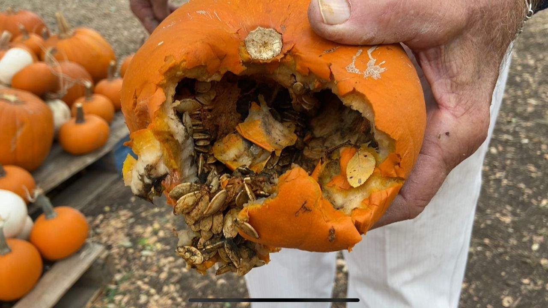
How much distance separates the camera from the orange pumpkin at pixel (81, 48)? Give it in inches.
Around 77.3 inches
